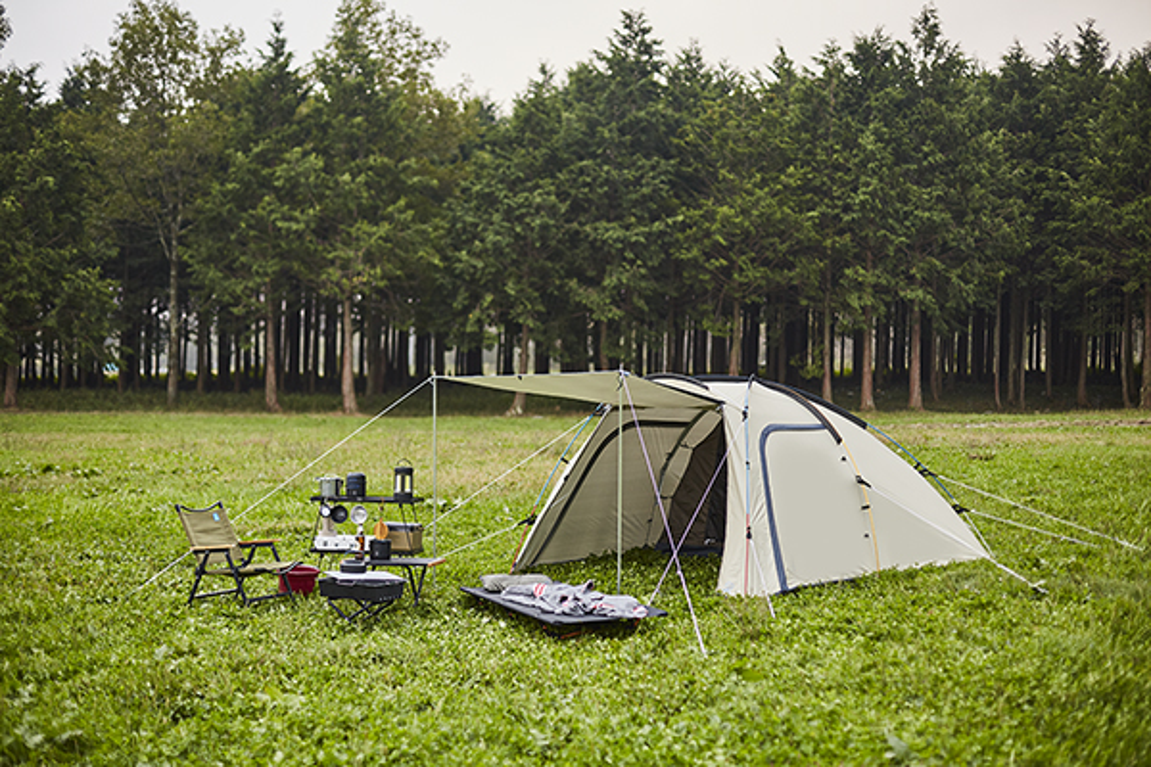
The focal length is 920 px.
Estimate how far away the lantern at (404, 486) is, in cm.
838.3
